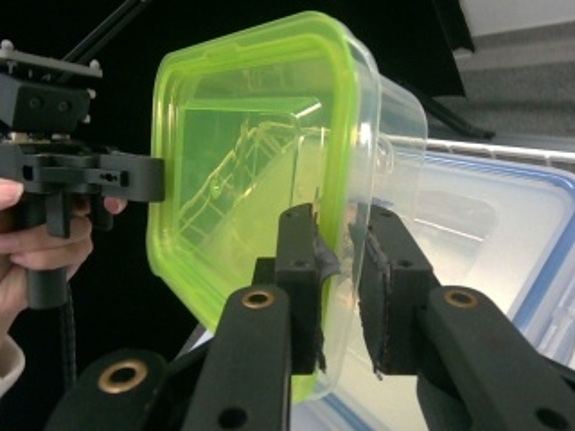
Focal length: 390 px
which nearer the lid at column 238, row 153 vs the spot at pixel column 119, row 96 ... the lid at column 238, row 153
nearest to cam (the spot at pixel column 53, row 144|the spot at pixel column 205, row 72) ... the spot at pixel column 205, row 72
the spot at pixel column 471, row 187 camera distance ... 6.4 inches
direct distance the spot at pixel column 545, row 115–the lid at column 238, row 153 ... 60.3 inches
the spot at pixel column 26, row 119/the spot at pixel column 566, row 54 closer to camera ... the spot at pixel column 26, row 119
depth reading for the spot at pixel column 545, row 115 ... 52.9 inches
